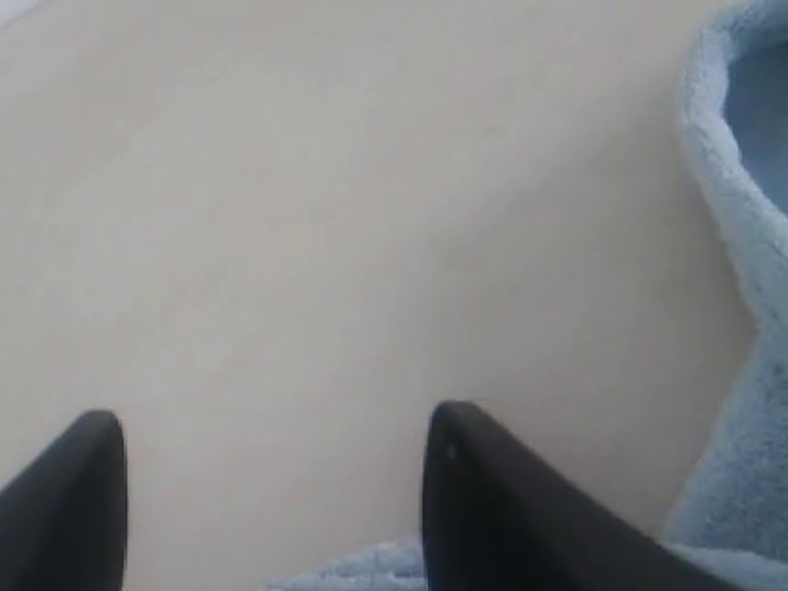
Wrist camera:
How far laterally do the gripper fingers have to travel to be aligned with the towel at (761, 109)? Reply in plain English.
Estimate: 14 centimeters to the right.
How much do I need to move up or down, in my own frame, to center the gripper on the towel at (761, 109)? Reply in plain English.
Approximately 2 centimeters up.
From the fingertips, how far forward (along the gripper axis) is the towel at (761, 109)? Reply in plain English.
Around 16 centimeters to go.
